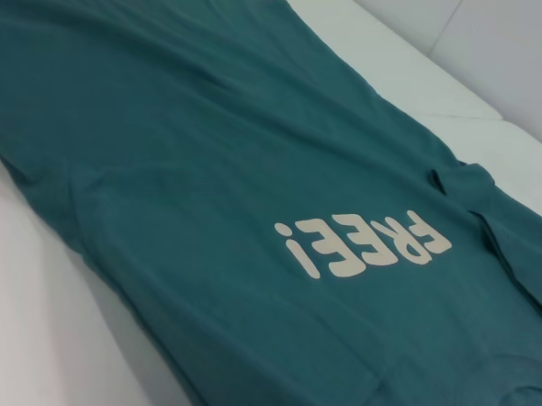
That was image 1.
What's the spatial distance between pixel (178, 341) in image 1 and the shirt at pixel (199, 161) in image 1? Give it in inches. 6.6 inches
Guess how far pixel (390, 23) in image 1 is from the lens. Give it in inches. 41.2 inches
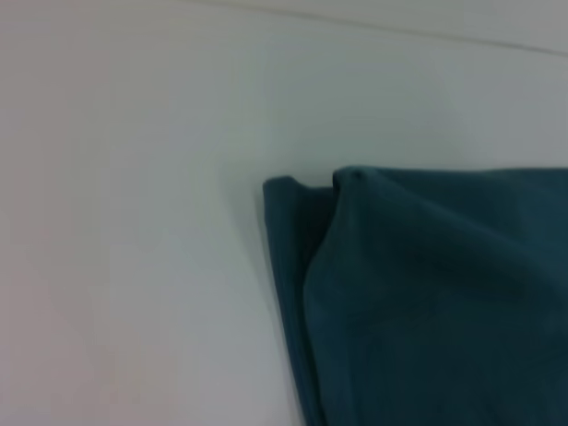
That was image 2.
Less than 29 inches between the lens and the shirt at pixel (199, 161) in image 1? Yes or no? yes
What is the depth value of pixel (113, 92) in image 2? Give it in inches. 10.2 inches
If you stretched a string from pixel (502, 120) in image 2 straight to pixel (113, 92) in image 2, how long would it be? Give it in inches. 8.8 inches
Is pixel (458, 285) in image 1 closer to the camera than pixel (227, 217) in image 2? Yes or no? no
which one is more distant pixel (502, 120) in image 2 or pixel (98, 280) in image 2 pixel (502, 120) in image 2
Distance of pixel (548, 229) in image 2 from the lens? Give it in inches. 11.7 inches
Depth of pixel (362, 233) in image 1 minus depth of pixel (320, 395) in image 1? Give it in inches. 5.6 inches
